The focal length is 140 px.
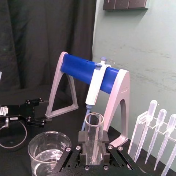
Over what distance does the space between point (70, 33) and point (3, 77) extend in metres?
0.467

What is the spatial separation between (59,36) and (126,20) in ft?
1.274

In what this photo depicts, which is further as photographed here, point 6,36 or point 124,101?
point 6,36

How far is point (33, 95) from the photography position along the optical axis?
783 mm

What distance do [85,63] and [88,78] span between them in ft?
0.169

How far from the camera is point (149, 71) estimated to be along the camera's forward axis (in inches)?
29.08

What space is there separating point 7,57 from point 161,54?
0.764 meters

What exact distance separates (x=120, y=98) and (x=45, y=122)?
239 millimetres

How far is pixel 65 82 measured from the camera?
3.397 feet

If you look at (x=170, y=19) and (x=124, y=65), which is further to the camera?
(x=124, y=65)

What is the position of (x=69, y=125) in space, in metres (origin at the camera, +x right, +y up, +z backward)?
(-0.077, -0.153, -0.584)

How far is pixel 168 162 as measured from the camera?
1.093 ft

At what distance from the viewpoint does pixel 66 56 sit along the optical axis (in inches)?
21.03

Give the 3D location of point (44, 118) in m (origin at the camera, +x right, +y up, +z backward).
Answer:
(-0.183, -0.129, -0.598)

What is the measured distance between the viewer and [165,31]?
64.9 centimetres

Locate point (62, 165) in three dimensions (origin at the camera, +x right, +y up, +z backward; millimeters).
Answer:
(-20, -62, -113)

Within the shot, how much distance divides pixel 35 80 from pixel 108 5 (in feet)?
1.990

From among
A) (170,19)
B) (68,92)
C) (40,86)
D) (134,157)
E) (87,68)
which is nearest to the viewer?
(134,157)

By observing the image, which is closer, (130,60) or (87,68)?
(87,68)

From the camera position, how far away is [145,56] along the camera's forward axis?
0.734 meters

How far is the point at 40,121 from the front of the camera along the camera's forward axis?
436mm

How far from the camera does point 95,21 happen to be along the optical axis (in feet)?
3.069

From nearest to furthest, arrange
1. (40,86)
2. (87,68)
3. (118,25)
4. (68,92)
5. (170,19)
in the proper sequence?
(87,68), (170,19), (118,25), (40,86), (68,92)
